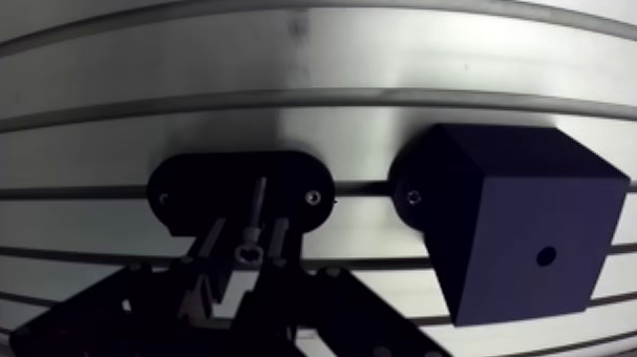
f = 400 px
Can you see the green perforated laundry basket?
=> No.
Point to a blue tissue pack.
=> No blue tissue pack visible.
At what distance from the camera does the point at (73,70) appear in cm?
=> 19.3 centimeters.
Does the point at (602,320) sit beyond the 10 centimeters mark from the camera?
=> Yes.
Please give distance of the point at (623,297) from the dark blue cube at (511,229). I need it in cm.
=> 22.1 centimeters.
